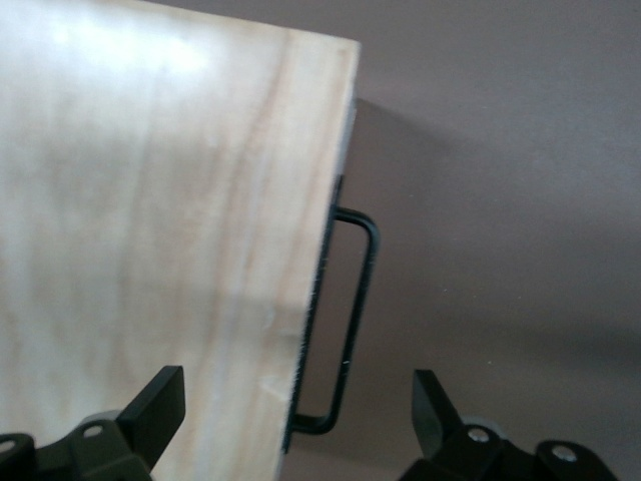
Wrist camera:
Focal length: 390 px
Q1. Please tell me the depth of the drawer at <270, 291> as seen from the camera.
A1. Roughly 20 cm from the viewpoint.

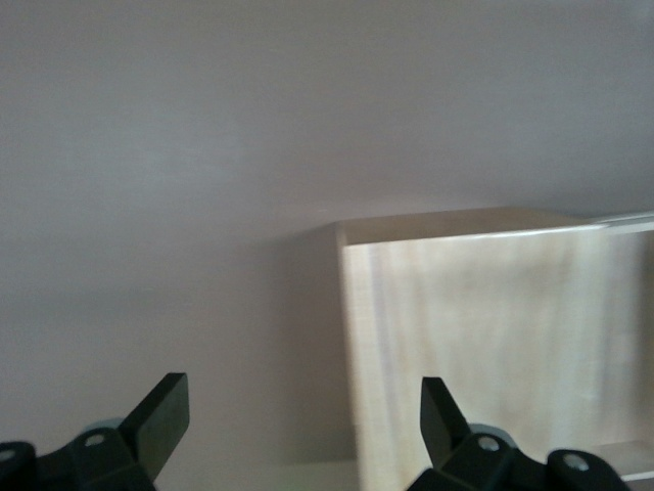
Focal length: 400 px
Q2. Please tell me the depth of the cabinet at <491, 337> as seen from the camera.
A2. Roughly 41 cm from the viewpoint.

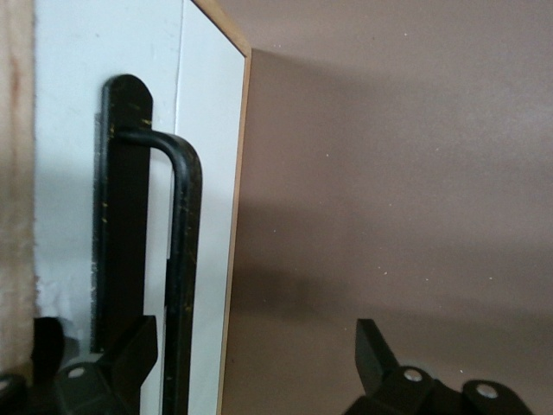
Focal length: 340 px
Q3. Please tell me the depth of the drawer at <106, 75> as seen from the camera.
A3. Roughly 13 cm from the viewpoint.

